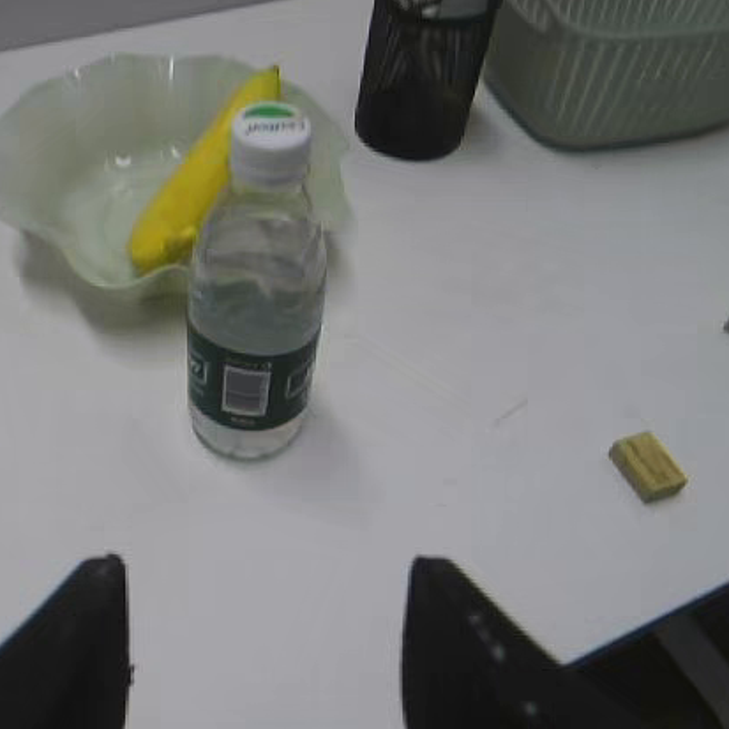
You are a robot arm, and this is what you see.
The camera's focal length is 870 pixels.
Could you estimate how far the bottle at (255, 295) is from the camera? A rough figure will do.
About 35 cm.
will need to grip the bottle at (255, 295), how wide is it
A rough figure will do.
About 6 cm.
